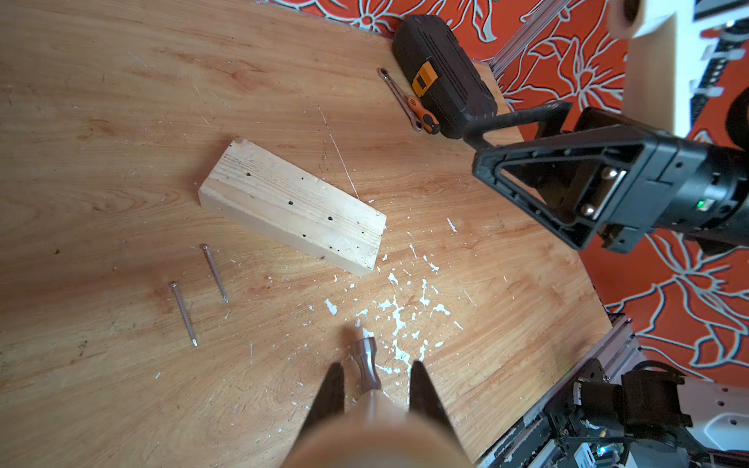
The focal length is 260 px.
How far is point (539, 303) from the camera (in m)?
0.510
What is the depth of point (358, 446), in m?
0.062
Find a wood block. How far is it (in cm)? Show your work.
Location: (256, 189)
Edges: (213, 169), (380, 242)
Size in the image = √((380 - 213)² + (242 - 169)²) = 182 px
True size ≈ 20.1 cm
Distance = focal length × true size / size in the image = 260 × 20.1 / 182 = 28.7 cm
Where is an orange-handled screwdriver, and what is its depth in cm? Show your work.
Location: (425, 116)
Edges: (411, 96), (437, 133)
Size in the image = √((437 - 411)² + (133 - 96)²) = 45 px
True size ≈ 8.6 cm
Distance = focal length × true size / size in the image = 260 × 8.6 / 45 = 49.7 cm
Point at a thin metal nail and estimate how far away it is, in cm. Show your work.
Location: (204, 246)
Edges: (203, 244), (227, 301)
Size in the image = √((227 - 203)² + (301 - 244)²) = 62 px
True size ≈ 6.3 cm
Distance = focal length × true size / size in the image = 260 × 6.3 / 62 = 26.4 cm
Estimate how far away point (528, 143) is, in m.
0.165
